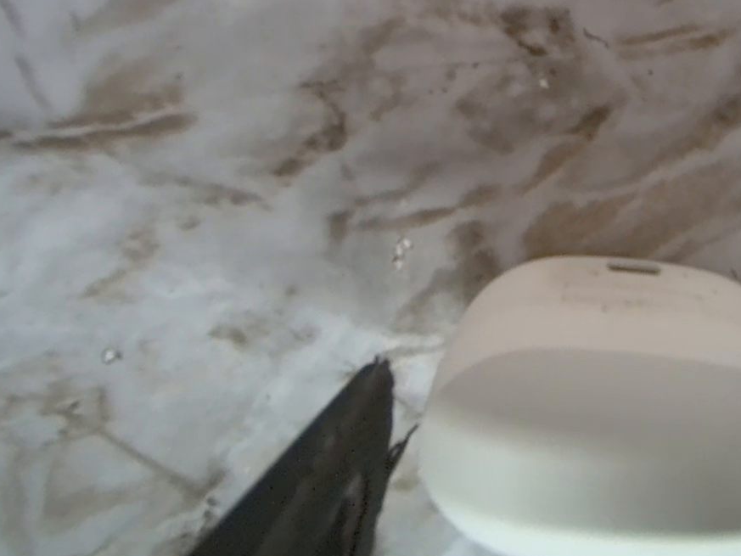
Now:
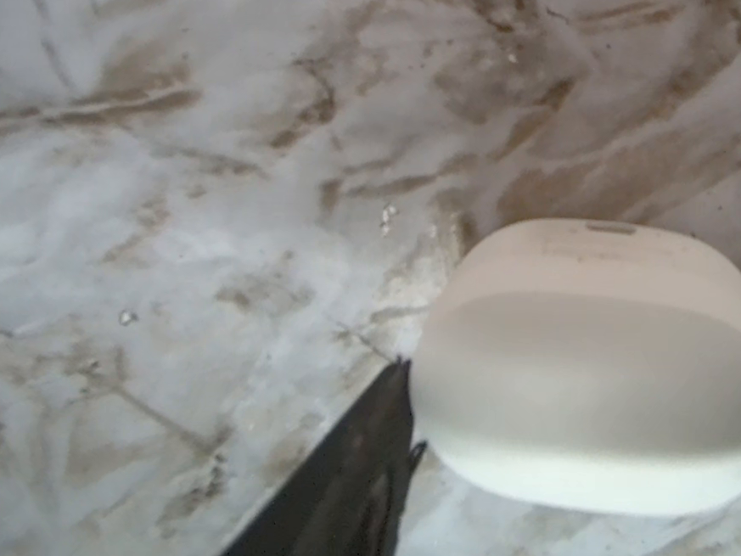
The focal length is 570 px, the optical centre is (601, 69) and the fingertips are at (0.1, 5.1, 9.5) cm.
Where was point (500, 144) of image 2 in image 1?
[527, 175]
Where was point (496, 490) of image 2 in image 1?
[509, 553]
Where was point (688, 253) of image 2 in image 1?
[720, 296]
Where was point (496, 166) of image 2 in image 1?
[523, 199]
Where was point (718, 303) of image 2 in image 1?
out of view
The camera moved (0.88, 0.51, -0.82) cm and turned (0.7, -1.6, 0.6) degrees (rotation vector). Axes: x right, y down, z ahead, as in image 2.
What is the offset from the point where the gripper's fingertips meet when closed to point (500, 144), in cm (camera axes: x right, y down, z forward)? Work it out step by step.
Match in image 1: (527, 175)
Lens distortion: small
Corrected for the turn = (527, 175) rotated by (-0.7, 1.6, -0.6) degrees = (544, 183)
Shift in x = 544 - 500 = 44 px
Pixels from centre = 544 - 601 = -57 px
Depth = (focal length * move right - pixels from centre * move ahead) / shift = (570 * 0.88 - (-57) * (-0.82)) / 44 = (501.6 - 46.74) / 44 = 454.86 / 44 = 10.3 cm
Right of the camera = (x - centre x) * depth / focal length = (500 - 601) * 10.3 / 570 = -1.8 cm
Down from the camera = (y - centre y) * depth / focal length = (144 - 69) * 10.3 / 570 = 1.4 cm
From the fingertips = (right, down, depth) - fingertips = (-1.8, 1.4, 10.3) - (0.1, 5.1, 9.5) = (-1.9, -3.7, 0.8) cm
Between the fingers? no
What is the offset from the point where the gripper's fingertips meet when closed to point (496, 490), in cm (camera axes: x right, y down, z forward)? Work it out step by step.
Match in image 1: (509, 553)
Lens distortion: small
Corrected for the turn = (509, 553) rotated by (-0.7, 1.6, -0.6) degrees = (530, 564)
Shift in y = 564 - 490 = 74 px
Pixels from centre = 564 - 69 = 495 px
Depth = (focal length * move down - pixels from centre * move ahead) / shift = (570 * 0.51 - 495 * (-0.82)) / 74 = (290.7 - (-405.9)) / 74 = 696.6 / 74 = 9.4 cm
Right of the camera ≈ -1.7 cm
Down from the camera ≈ 6.5 cm
From the fingertips = (right, down, depth) - fingertips = (-1.7, 6.5, 9.4) - (0.1, 5.1, 9.5) = (-1.8, 1.4, -0.1) cm
Between the fingers? maybe
